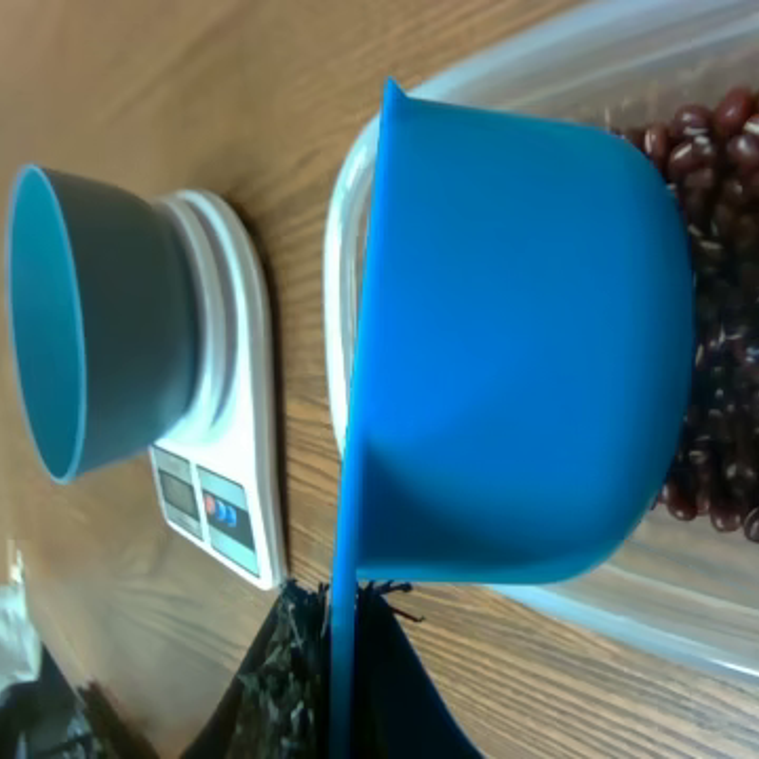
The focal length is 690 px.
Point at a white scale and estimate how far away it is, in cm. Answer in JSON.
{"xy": [216, 477], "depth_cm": 39.6}
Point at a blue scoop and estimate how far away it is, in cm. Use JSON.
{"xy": [519, 382], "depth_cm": 9.2}
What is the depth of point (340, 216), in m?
0.19
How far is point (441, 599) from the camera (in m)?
0.28
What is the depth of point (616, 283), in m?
0.10
